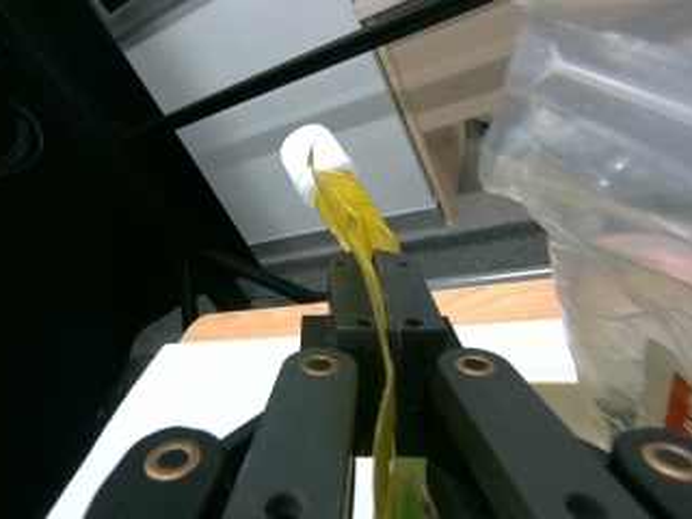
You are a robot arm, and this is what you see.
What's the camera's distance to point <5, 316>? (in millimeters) About 1175 mm.
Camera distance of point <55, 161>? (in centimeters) About 126.2 cm.
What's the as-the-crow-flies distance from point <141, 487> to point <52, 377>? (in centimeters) About 150.9 cm.
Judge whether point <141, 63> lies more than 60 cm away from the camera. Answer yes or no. Yes.
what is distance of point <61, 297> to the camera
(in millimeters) About 1302 mm.
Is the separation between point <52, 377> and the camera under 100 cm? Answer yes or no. No.
